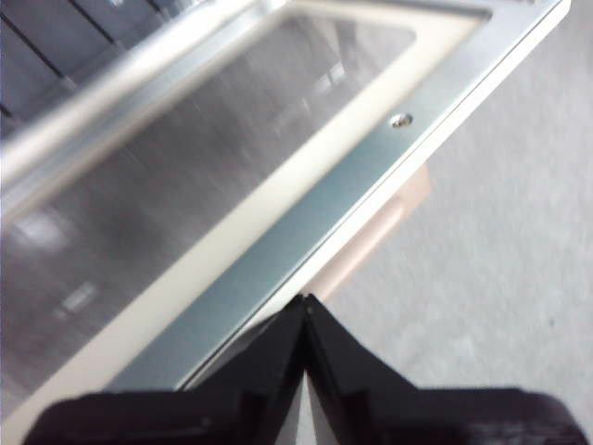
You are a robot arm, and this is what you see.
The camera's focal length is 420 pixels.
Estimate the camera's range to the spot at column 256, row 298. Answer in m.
roughly 0.116 meters
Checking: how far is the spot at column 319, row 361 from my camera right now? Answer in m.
roughly 0.094 meters
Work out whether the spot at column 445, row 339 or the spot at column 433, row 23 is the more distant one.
the spot at column 445, row 339
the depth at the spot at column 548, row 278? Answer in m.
roughly 0.277 meters
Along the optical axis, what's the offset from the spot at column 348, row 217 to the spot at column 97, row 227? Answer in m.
roughly 0.117 meters
